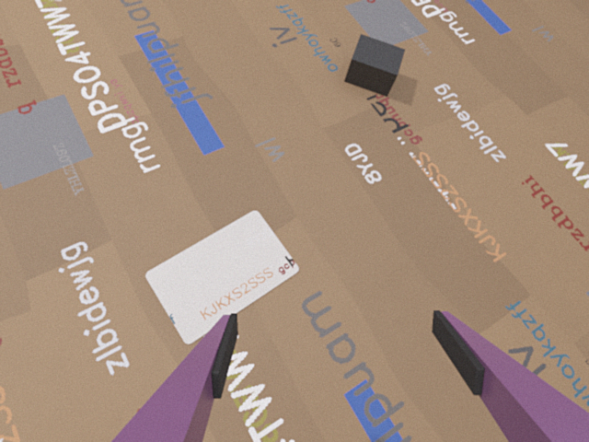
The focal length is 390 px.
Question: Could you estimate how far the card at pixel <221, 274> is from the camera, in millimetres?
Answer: 256

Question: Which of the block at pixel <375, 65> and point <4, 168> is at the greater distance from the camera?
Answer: block at pixel <375, 65>

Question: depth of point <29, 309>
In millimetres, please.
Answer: 234

